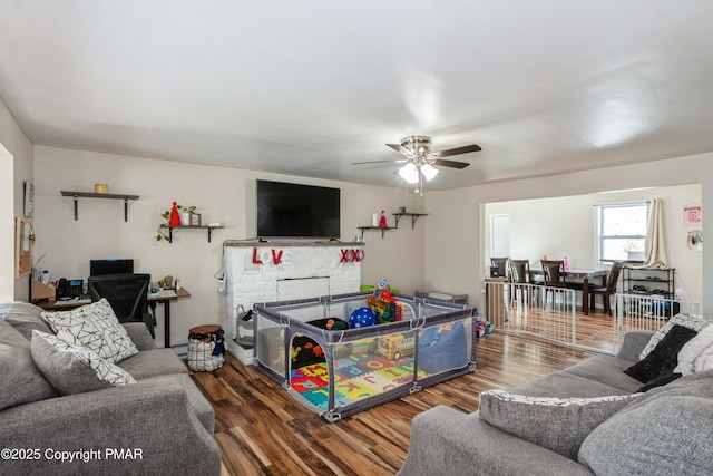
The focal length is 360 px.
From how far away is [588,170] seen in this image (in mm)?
4539

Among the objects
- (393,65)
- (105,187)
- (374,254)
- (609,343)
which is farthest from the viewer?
(374,254)

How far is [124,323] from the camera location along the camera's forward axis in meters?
3.11

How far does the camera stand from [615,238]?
7.02 meters

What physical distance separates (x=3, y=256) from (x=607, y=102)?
4335 mm

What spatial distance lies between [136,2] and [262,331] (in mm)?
3052

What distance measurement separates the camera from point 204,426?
1.89m

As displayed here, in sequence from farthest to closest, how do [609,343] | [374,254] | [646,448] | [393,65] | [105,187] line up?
[374,254]
[609,343]
[105,187]
[393,65]
[646,448]

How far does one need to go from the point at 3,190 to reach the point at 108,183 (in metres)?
1.24

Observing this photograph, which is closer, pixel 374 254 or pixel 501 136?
pixel 501 136

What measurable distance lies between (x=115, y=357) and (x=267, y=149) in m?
2.20

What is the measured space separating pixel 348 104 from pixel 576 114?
162 cm

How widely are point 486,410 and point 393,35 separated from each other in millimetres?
1612

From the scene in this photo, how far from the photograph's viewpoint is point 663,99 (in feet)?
7.57

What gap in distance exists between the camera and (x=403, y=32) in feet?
5.20

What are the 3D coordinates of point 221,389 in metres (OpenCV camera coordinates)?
(-1.23, 1.38, 3.31)

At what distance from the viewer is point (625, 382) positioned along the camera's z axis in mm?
2354

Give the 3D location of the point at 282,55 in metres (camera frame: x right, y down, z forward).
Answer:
(-0.36, -0.90, 1.79)

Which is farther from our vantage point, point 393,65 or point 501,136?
point 501,136

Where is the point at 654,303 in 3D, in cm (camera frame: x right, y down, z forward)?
(494, 109, 602)

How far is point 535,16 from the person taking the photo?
1.47m

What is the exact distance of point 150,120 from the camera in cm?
277
